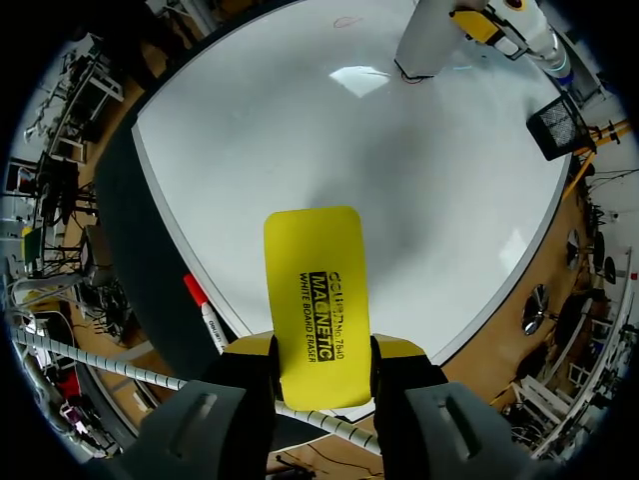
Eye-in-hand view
How much farther from the camera is pixel 372,71 than pixel 350,295? 88 mm.
Length of the straight line joining pixel 334,317 and the eraser near 319,299? 12 mm.
Need the closer of the eraser near 319,299 and pixel 169,264 to the camera. The eraser near 319,299.
By how much does the camera's distance to pixel 363,419 exceed its distance to pixel 334,317? 94 mm.
Looking at this photo, would you say pixel 407,82 is nearer to the camera than pixel 290,370? Reply YES or NO. NO.
Find the real distance, not the image one, between pixel 363,419 and pixel 407,82. 413 mm.
